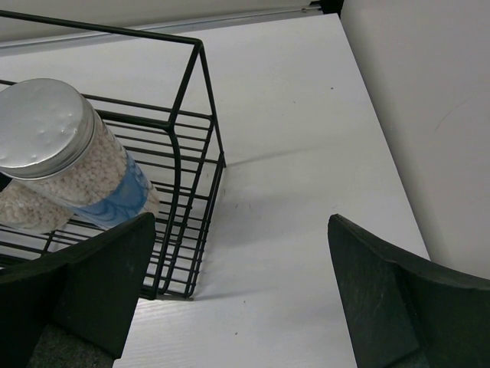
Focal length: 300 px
Find the left/right offset of the jar at (x=58, y=147) relative to the tips of the gripper.
Answer:
92 mm left or so.
how far away is the jar at (x=58, y=147) from the camera in this shot
Answer:
Roughly 151 mm from the viewpoint.
